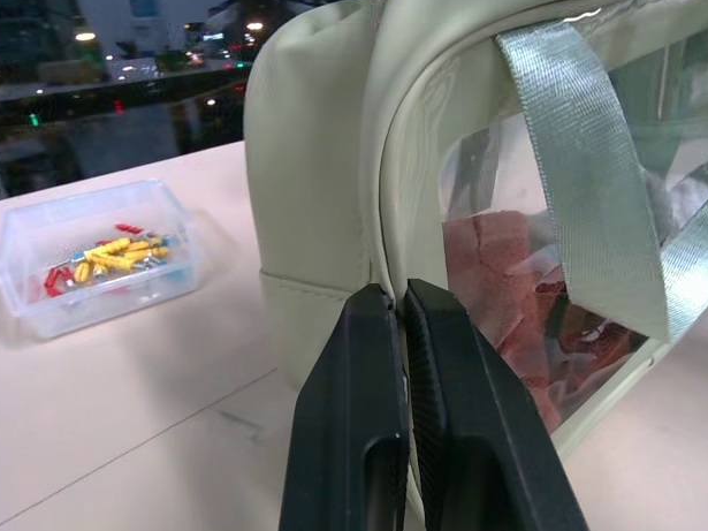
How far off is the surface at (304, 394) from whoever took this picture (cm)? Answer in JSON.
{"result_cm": 7}
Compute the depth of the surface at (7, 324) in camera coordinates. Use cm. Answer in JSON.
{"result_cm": 29}
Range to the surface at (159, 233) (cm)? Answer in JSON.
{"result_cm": 36}
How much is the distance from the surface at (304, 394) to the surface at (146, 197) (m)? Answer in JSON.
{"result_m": 0.35}
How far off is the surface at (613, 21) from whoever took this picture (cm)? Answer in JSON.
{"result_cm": 12}
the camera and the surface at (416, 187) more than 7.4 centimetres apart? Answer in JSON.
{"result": true}
